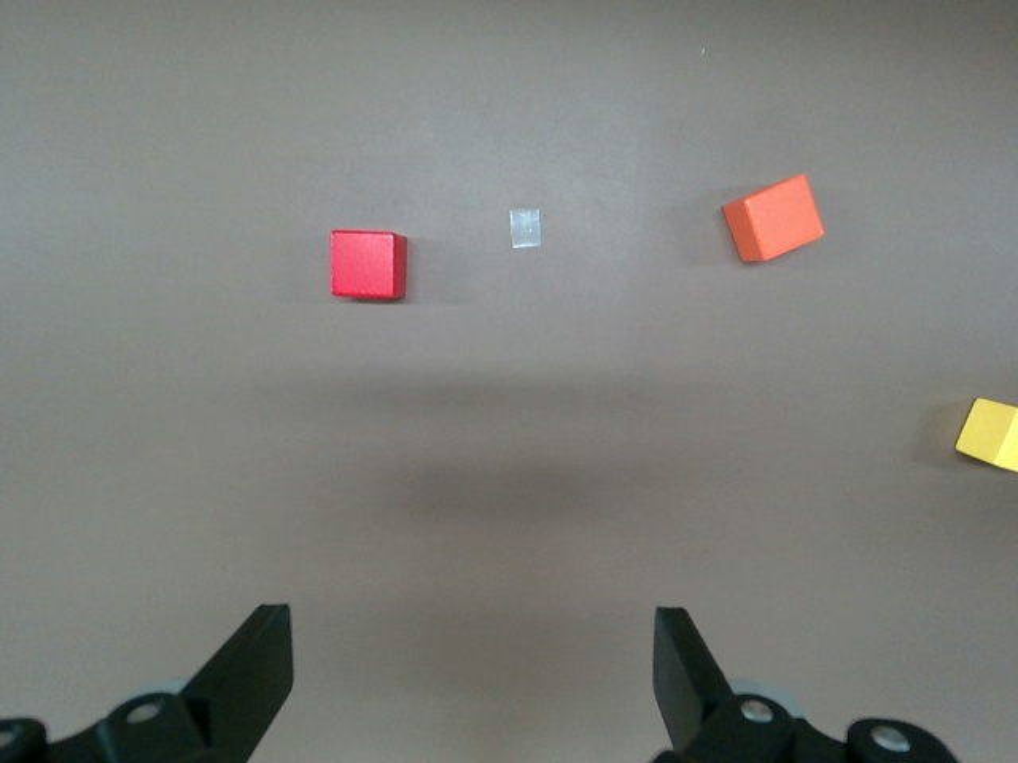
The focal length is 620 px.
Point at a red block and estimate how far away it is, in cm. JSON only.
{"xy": [369, 258], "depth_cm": 46.3}
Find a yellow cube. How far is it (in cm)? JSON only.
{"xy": [988, 437], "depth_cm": 51.3}
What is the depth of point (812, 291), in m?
0.515
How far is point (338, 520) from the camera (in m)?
0.548
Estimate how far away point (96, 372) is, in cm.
52.2
